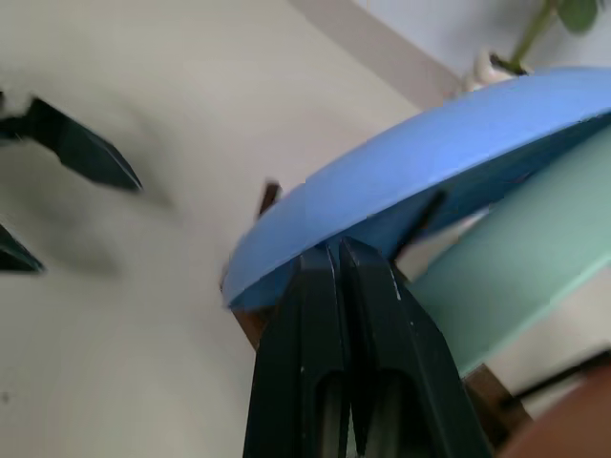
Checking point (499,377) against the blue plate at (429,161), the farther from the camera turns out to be point (499,377).
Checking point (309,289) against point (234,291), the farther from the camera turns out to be point (234,291).
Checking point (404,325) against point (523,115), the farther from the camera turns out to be point (523,115).
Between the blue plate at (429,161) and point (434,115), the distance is 1.6 cm.
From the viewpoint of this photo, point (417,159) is 8.5 cm away.
